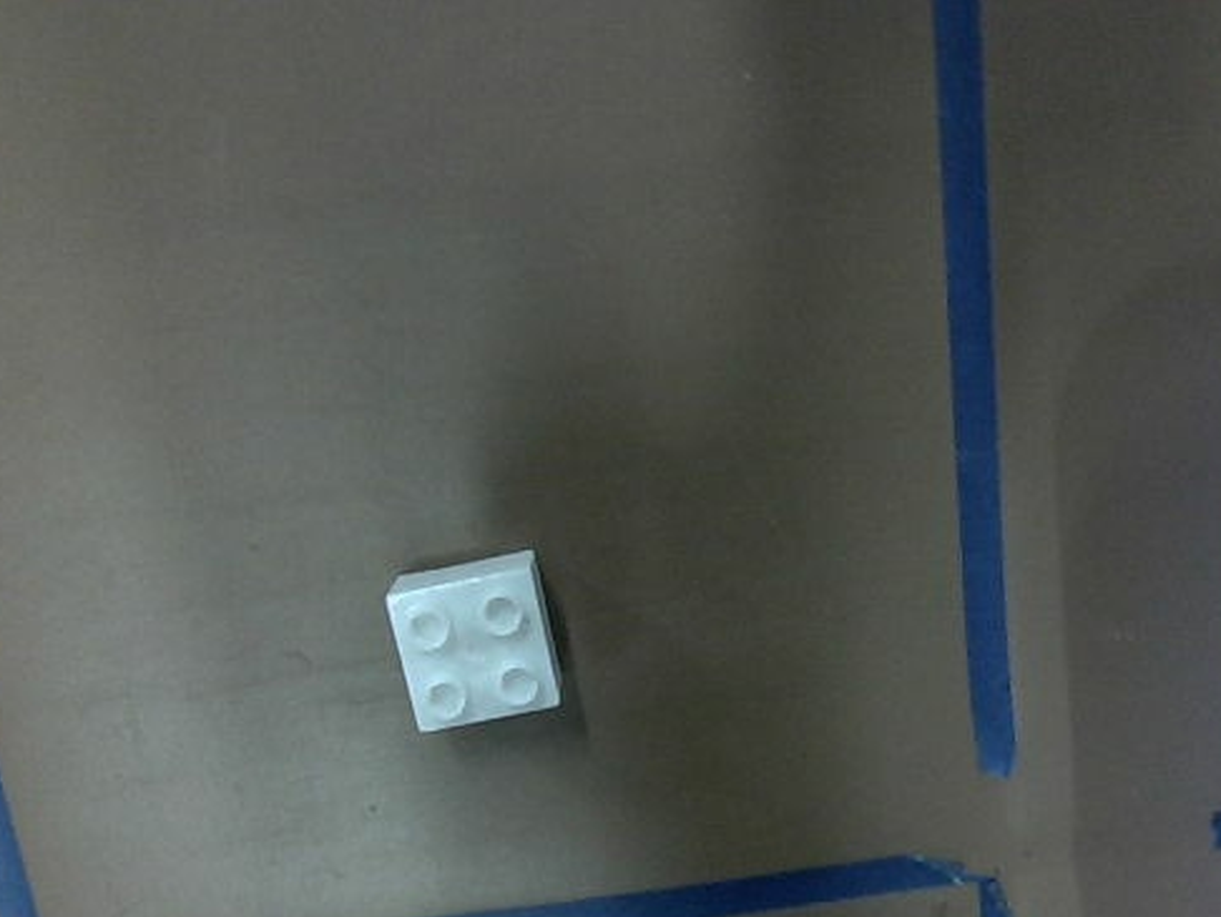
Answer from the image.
Quick check: width of the block near (471, 624)? Report lengths in centimetres.
=> 3.2 cm.
please estimate depth for the block near (471, 624)
Report lengths in centimetres.
=> 24.9 cm.
